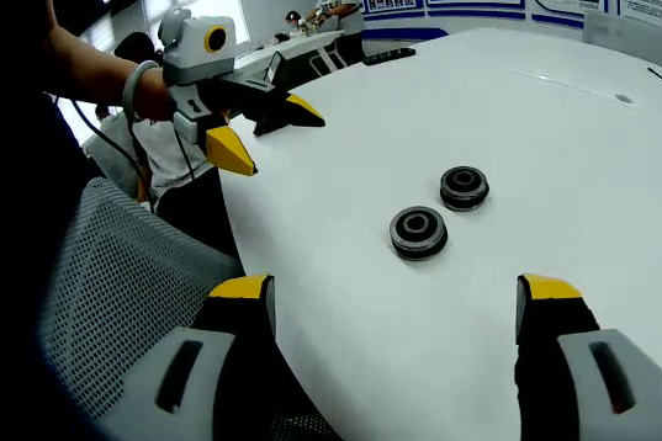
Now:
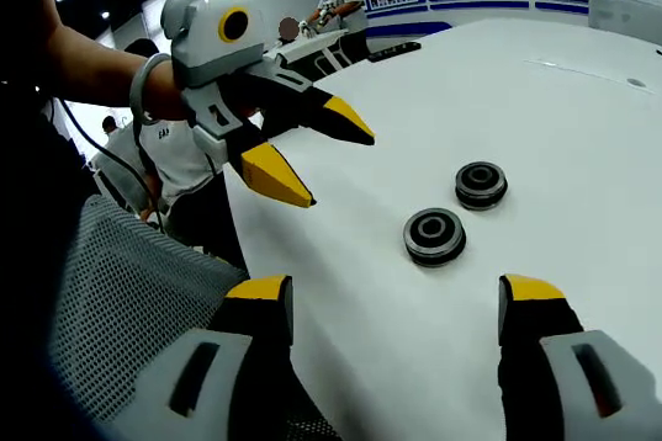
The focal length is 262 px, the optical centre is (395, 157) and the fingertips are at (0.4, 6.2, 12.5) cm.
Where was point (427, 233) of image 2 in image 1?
[411, 228]
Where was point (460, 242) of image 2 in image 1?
[442, 238]
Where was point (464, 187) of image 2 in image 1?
[447, 189]
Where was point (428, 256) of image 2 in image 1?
[412, 250]
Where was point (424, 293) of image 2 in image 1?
[409, 286]
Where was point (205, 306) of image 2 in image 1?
[198, 291]
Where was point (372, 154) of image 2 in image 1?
[357, 153]
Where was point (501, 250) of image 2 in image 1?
[482, 248]
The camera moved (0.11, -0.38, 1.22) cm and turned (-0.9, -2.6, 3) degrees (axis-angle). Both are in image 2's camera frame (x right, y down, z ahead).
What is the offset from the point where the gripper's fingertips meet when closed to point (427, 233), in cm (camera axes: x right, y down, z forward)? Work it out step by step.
Same point in image 1: (411, 228)
Lens distortion: small
Without the rotation = (411, 228) rotated by (0.9, 2.6, -3) degrees = (426, 223)
Shift in y = 223 − 233 = -10 px
Pixels from centre = 223 − 157 = 66 px
Depth = (focal length × move down − pixels from centre × move ahead) / shift = (262 × (-0.38) − 66 × 1.22) / (-10) = (-99.56 − 80.52) / (-10) = -180.08 / (-10) = 18.0 cm
Right of the camera ≈ 2.2 cm
Down from the camera ≈ 5.4 cm
From the fingertips = (right, down, depth) − fingertips = (2.2, 5.4, 18.0) − (0.4, 6.2, 12.5) = (1.8, -0.8, 5.5) cm
If I closed now, would that point be between the fingertips? no
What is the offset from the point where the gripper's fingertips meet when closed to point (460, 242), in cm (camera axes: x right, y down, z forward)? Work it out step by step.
Same point in image 1: (442, 238)
Lens distortion: small
Without the rotation = (442, 238) rotated by (0.9, 2.6, -3) degrees = (458, 231)
Shift in y = 231 − 242 = -11 px
Pixels from centre = 231 − 157 = 74 px
Depth = (focal length × move down − pixels from centre × move ahead) / shift = (262 × (-0.38) − 74 × 1.22) / (-11) = (-99.56 − 90.28) / (-11) = -189.84 / (-11) = 17.3 cm
Right of the camera ≈ 4.5 cm
Down from the camera ≈ 6.0 cm
From the fingertips = (right, down, depth) − fingertips = (4.5, 6.0, 17.3) − (0.4, 6.2, 12.5) = (4.1, -0.2, 4.8) cm
If I closed now, would that point be between the fingertips? no
